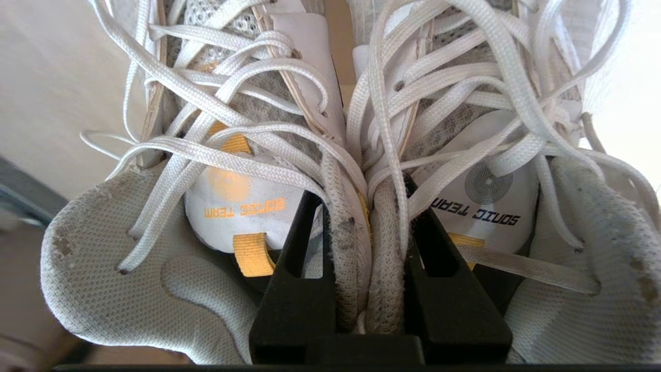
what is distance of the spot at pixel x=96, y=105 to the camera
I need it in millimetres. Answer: Roughly 555 millimetres from the viewpoint.
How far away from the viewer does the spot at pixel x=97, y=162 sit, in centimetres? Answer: Somewhere near 68.4 centimetres.
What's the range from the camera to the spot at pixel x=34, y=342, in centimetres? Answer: It's about 73.4 centimetres away.
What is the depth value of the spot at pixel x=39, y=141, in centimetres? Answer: It's 67.3 centimetres away.
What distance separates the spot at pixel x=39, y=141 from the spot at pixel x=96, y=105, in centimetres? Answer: ~23.8 centimetres
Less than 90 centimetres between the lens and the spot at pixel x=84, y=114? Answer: yes
